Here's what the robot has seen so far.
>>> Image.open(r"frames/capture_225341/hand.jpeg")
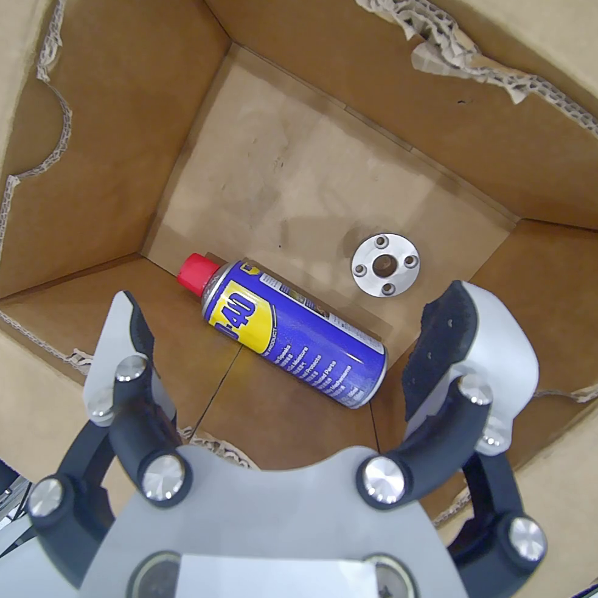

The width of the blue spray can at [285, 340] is 61mm.
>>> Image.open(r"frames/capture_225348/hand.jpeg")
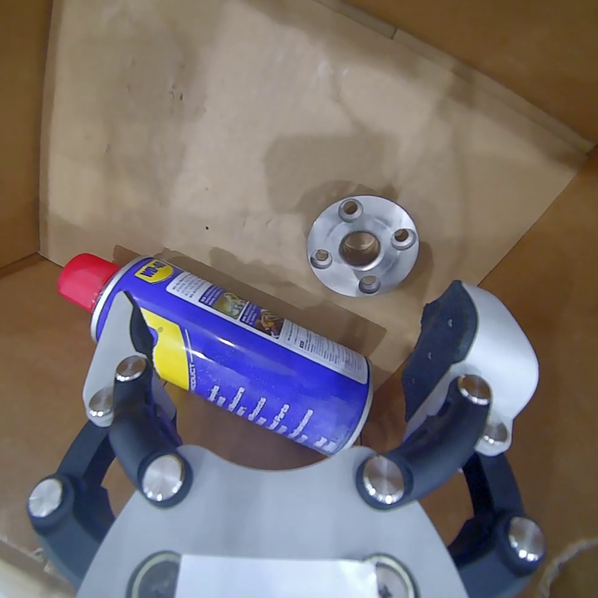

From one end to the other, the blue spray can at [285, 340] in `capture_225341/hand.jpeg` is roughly 193mm.
